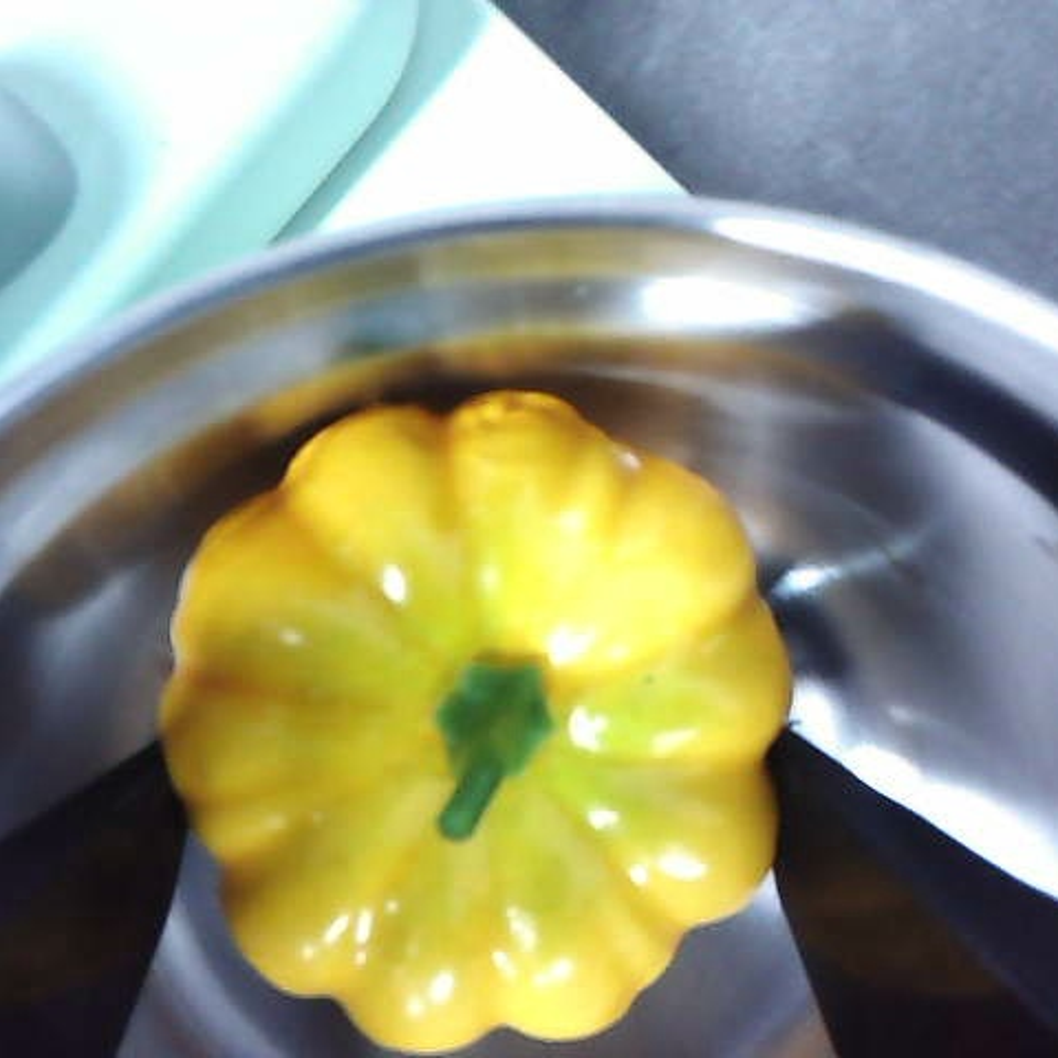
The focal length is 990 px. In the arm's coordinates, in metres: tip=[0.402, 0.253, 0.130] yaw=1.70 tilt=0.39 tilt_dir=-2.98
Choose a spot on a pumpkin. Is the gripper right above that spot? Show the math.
Pumpkin: pixel (488, 715)
Going straight down, the gripper lands at: (479, 764)
Offset right in the image ≈ 0.000 m
Offset up in the image ≈ 0.011 m
Image right, in the arm's axes = (cos(yaw), sin(yaw)) = (cos(1.70), sin(1.70)) = (-0.129, 0.992)
Image up, in the arm's axes = (-sin(yaw), cos(yaw)) = (-0.992, -0.129)
Move = offset right × image right + offset up × image up = 0.000 × (-0.129, 0.992) + 0.011 × (-0.992, -0.129) = (-0.011, -0.001) m
Target = tip + move = (0.402, 0.253) + (-0.011, -0.001) = (0.391, 0.252) m
Length of the move = √((-0.011)² + (-0.001)²) = 0.011 m
Lined up (within 0.02 m)? 0.011 < 0.02, so yes
